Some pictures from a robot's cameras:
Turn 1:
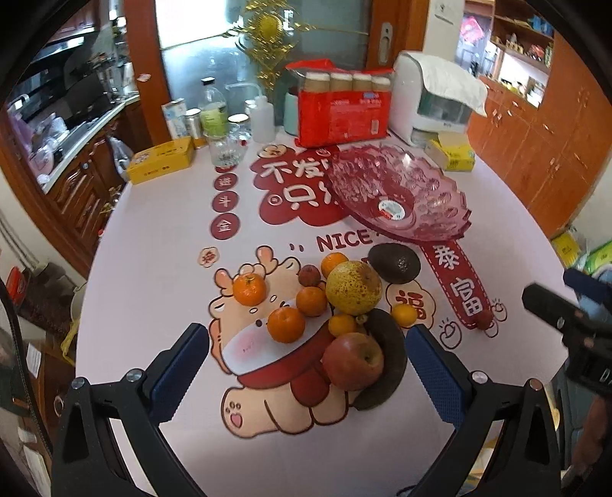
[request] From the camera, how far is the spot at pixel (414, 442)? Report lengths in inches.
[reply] ~8.1 inches
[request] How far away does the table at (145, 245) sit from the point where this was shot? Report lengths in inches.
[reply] ~14.6 inches
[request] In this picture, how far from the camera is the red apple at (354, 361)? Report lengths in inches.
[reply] ~8.8 inches
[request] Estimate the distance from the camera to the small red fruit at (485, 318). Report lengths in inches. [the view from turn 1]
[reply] ~11.0 inches
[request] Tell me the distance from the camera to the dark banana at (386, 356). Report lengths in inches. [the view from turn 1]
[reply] ~10.0 inches
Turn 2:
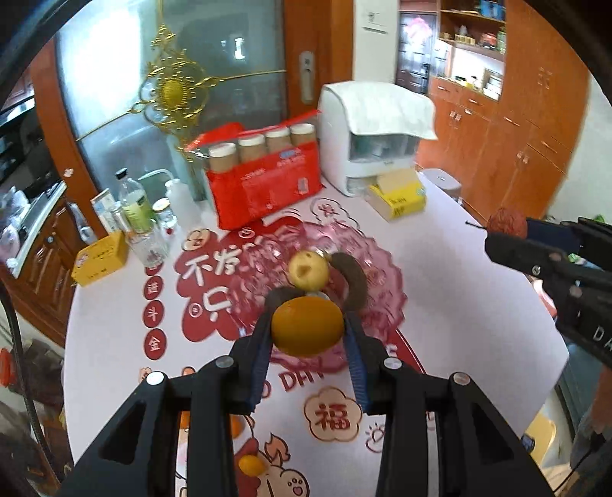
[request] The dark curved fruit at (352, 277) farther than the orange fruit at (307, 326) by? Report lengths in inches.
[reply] ~11.3 inches
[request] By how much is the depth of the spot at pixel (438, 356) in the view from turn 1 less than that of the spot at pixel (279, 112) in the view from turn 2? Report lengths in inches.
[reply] 19.4 inches
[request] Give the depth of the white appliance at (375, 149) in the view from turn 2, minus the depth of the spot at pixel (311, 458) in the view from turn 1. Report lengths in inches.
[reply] 12.6 inches
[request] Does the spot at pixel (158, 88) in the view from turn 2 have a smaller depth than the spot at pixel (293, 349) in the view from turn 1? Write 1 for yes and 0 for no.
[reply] 0
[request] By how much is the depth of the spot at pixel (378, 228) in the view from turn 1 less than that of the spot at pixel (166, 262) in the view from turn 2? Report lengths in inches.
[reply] 6.7 inches
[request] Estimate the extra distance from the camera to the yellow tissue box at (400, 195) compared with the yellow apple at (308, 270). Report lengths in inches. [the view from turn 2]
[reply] ~5.7 inches
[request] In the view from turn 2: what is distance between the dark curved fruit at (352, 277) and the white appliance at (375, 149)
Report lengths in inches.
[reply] ~13.6 inches
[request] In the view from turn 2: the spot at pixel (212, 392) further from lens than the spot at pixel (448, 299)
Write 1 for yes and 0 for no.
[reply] 0
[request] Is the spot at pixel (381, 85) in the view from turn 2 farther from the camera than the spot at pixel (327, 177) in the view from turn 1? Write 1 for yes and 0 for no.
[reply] 1
